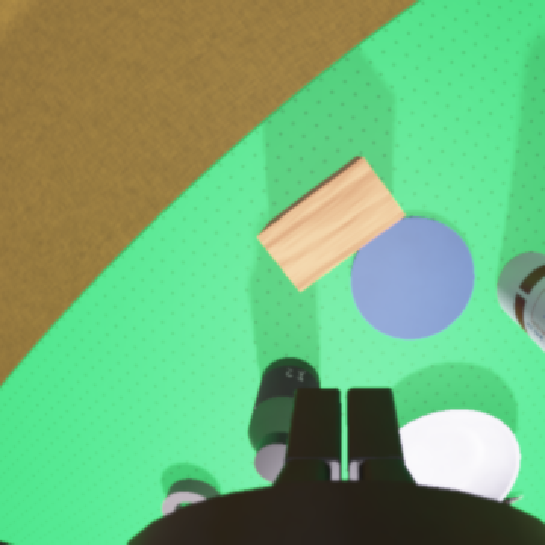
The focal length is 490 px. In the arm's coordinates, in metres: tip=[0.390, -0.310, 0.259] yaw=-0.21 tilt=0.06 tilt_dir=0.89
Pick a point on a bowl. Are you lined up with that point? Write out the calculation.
Bowl: pixel (462, 451)
Spot straight below the gripper: (333, 248)
Gap right in the picture ≈ 0.105 m
Gap up in the picture ≈ -0.186 m
Picture right, in the arm's axes = (cos(yaw), sin(yaw)) = (cos(-0.21), sin(-0.21)) = (0.978, -0.208)
Picture up, in the arm's axes = (-sin(yaw), cos(yaw)) = (0.208, 0.978)
Move = gap right × picture right + gap up × picture up = 0.105 × (0.978, -0.208) + (-0.186) × (0.208, 0.978) = (0.064, -0.204) m
New position = tip + move = (0.390, -0.310) + (0.064, -0.204) = (0.454, -0.514) m
Distance to move = √(0.064² + (-0.204)²) = 0.214 m
Lined up (within 0.02 m)? 0.214 ≥ 0.02, so no
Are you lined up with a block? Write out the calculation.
Block: pixel (330, 223)
Spot straight below the gripper: (333, 248)
Gap right in the picture ≈ -0.001 m
Gap up in the picture ≈ 0.015 m
Picture right, in the arm's axes = (cos(yaw), sin(yaw)) = (cos(-0.21), sin(-0.21)) = (0.978, -0.208)
Picture up, in the arm's axes = (-sin(yaw), cos(yaw)) = (0.208, 0.978)
Move = gap right × picture right + gap up × picture up = -0.001 × (0.978, -0.208) + 0.015 × (0.208, 0.978) = (0.002, 0.015) m
New position = tip + move = (0.390, -0.310) + (0.002, 0.015) = (0.392, -0.295) m
Distance to move = √(0.002² + 0.015²) = 0.015 m
Lined up (within 0.02 m)? 0.015 < 0.02, so yes
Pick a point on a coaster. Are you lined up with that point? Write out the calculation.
Coaster: pixel (412, 279)
Spot straight below the gripper: (333, 248)
Gap right in the picture ≈ 0.056 m
Gap up in the picture ≈ -0.035 m
Picture right, in the arm's axes = (cos(yaw), sin(yaw)) = (cos(-0.21), sin(-0.21)) = (0.978, -0.208)
Picture up, in the arm's axes = (-sin(yaw), cos(yaw)) = (0.208, 0.978)
Move = gap right × picture right + gap up × picture up = 0.056 × (0.978, -0.208) + (-0.035) × (0.208, 0.978) = (0.047, -0.046) m
New position = tip + move = (0.390, -0.310) + (0.047, -0.046) = (0.437, -0.356) m
Distance to move = √(0.047² + (-0.046)²) = 0.066 m
Lined up (within 0.02 m)? 0.066 ≥ 0.02, so no
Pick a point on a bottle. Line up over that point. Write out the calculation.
Bottle: pixel (276, 412)
Spot straight below the gripper: (333, 248)
Gap right in the picture ≈ -0.037 m
Gap up in the picture ≈ -0.097 m
Picture right, in the arm's axes = (cos(yaw), sin(yaw)) = (cos(-0.21), sin(-0.21)) = (0.978, -0.208)
Picture up, in the arm's axes = (-sin(yaw), cos(yaw)) = (0.208, 0.978)
Move = gap right × picture right + gap up × picture up = -0.037 × (0.978, -0.208) + (-0.097) × (0.208, 0.978) = (-0.056, -0.087) m
New position = tip + move = (0.390, -0.310) + (-0.056, -0.087) = (0.334, -0.397) m
Distance to move = √((-0.056)² + (-0.087)²) = 0.103 m
Lined up before the move (within 0.02 m)? 0.103 ≥ 0.02, so no
